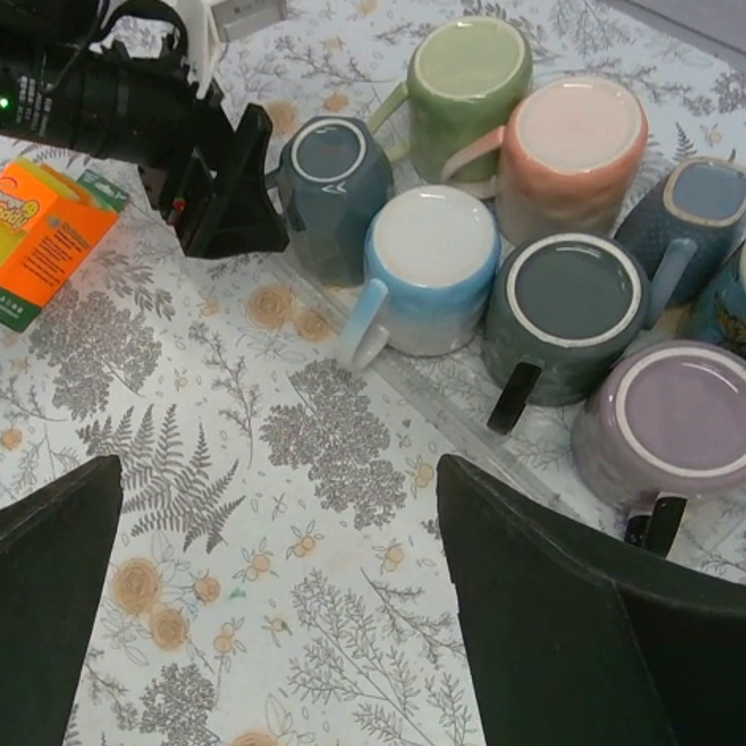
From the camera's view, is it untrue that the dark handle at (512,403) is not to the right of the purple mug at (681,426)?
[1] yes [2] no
2
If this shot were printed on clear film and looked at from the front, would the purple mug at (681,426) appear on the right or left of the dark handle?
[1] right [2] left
1
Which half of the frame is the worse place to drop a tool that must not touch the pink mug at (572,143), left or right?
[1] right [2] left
1
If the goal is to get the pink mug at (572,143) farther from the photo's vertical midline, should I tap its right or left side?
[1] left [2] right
1
